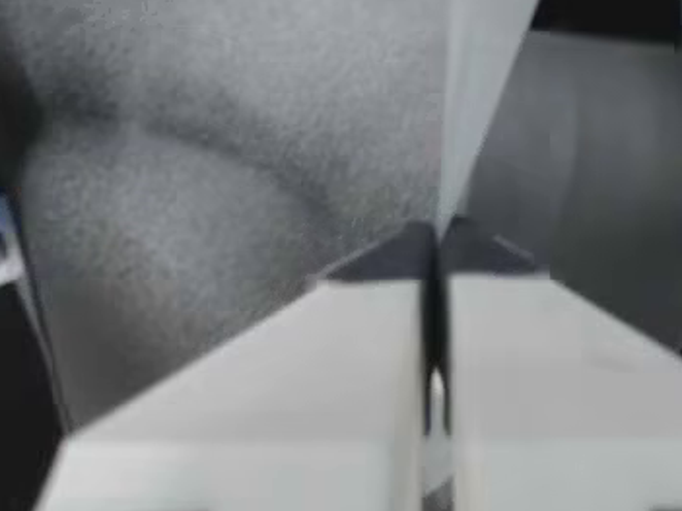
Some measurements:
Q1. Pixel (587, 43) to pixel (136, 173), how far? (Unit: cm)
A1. Roughly 21.0 cm.

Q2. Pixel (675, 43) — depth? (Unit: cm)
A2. Roughly 15.1 cm.

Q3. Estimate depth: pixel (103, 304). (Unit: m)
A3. Roughly 0.397 m.

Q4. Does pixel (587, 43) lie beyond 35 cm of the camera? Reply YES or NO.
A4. NO.

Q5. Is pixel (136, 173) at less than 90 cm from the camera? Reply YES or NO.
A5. YES.

